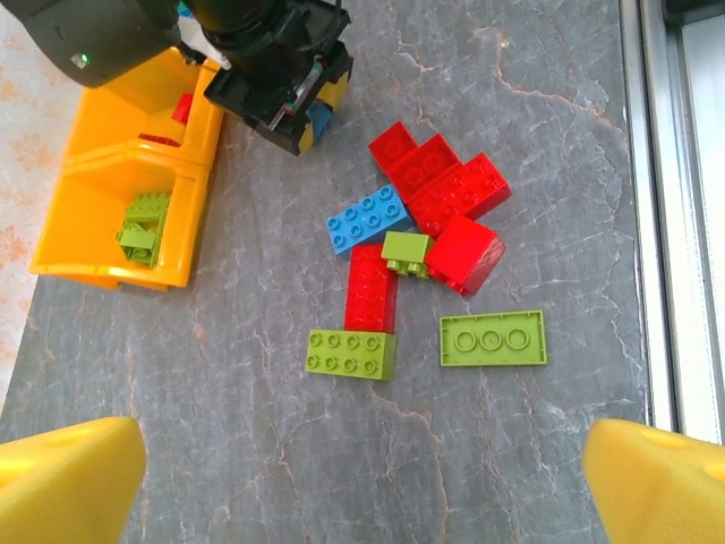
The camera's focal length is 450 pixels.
At what distance from the camera does the lime plate at (494, 339) appear in meters? Reply in plain English. -> Its depth is about 0.278 m.
is the spot at (254, 311) further away than 0.8 m from cam -> No
Would you say the spot at (632, 487) lies more than 0.04 m from where the camera is? -> Yes
